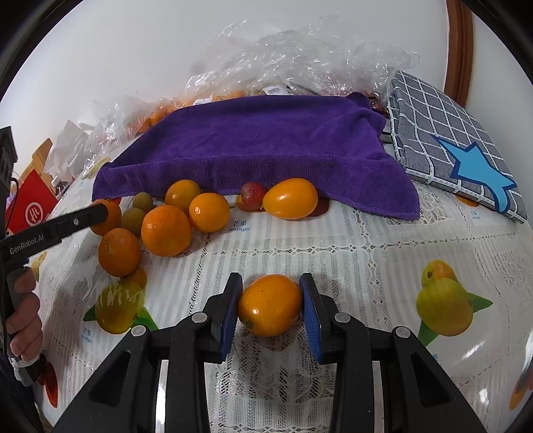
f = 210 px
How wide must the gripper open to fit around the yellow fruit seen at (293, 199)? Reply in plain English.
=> The span of the yellow fruit seen at (293, 199) from edge to edge is 4.2 cm.
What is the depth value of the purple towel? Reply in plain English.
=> The purple towel has a depth from the camera of 25.6 cm.
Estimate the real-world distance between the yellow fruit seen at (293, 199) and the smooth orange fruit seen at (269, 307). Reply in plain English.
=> The vector from the yellow fruit seen at (293, 199) to the smooth orange fruit seen at (269, 307) has a length of 8.2 cm.
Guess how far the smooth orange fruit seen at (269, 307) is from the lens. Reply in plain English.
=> The picture puts the smooth orange fruit seen at (269, 307) at a depth of 9.5 cm.
